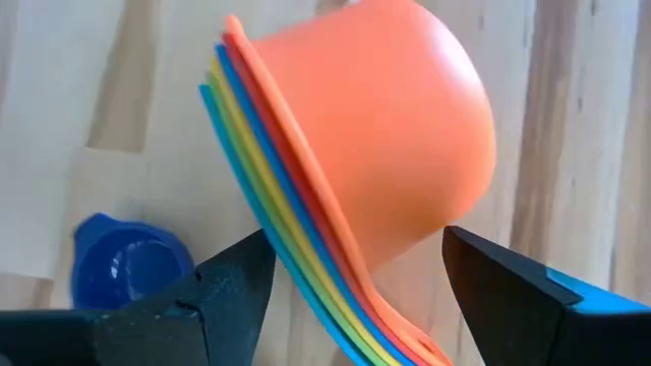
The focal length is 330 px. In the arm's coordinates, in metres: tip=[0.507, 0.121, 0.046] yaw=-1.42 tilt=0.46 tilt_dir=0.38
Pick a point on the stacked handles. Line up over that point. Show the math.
Stacked handles: pixel (381, 325)
Going straight down, the gripper lands at: (363, 240)
Error right in the image ≈ 0.005 m
Error up in the image ≈ -0.021 m
Image right, in the arm's axes = (cos(yaw), sin(yaw)) = (cos(-1.42), sin(-1.42)) = (0.150, -0.989)
Image up, in the arm's axes = (-sin(yaw), cos(yaw)) = (0.989, 0.150)
Move = error right × image right + error up × image up = 0.005 × (0.150, -0.989) + (-0.021) × (0.989, 0.150) = (-0.020, -0.008) m
New position = tip + move = (0.507, 0.121) + (-0.020, -0.008) = (0.487, 0.113) m
Length of the move = √((-0.020)² + (-0.008)²) = 0.022 m
Lined up before moving (within 0.02 m)? 0.022 ≥ 0.02, so no
